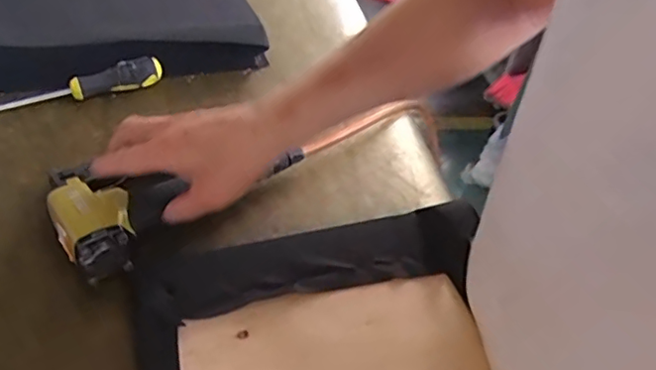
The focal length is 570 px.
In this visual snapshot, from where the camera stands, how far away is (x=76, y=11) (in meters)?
0.695

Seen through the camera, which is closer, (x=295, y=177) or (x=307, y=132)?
(x=307, y=132)

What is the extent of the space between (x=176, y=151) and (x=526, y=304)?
0.864 feet

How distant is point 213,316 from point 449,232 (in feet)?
0.742

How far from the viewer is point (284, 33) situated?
0.821m

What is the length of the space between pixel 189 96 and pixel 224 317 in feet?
1.116

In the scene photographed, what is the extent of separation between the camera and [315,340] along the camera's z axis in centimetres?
43.9

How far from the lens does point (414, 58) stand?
17.79 inches

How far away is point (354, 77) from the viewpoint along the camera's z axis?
44.6 cm

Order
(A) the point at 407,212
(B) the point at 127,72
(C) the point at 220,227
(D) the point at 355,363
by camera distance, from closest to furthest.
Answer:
(D) the point at 355,363, (C) the point at 220,227, (A) the point at 407,212, (B) the point at 127,72

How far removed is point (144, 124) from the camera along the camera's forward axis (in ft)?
1.509

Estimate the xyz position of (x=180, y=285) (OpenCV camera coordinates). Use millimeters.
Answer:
(-124, 84, 463)

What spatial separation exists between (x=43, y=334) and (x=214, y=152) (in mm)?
196

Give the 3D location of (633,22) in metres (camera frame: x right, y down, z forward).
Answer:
(0.120, -0.064, 0.258)

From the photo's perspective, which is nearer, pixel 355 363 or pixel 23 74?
pixel 355 363

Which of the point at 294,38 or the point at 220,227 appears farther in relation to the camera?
the point at 294,38

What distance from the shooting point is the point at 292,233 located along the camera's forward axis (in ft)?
1.718

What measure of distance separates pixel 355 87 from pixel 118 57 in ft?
1.141

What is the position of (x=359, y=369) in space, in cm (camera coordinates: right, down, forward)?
(2.2, 13.7, 42.5)

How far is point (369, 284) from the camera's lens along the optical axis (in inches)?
19.10

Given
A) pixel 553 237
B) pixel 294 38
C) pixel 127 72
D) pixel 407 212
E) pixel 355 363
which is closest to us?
pixel 553 237

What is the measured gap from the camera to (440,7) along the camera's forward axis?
449 millimetres

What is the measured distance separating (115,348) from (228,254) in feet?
0.420
